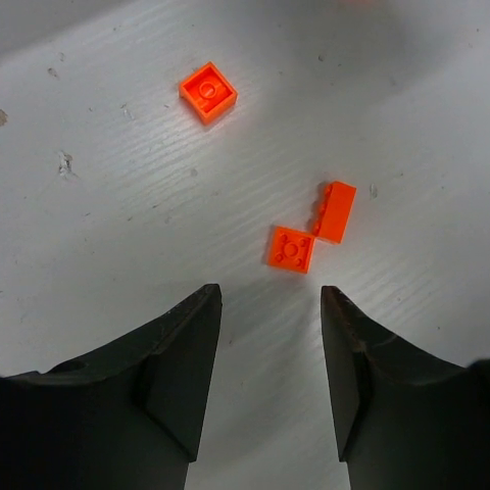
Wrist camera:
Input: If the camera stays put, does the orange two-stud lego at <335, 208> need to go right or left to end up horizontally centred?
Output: left
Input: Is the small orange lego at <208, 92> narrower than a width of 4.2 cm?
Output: Yep.
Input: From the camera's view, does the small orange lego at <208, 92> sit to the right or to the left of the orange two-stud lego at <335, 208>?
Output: left
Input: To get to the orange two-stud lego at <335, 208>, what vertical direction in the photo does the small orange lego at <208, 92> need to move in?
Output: down
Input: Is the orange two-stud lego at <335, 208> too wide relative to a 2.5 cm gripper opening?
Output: Nope.
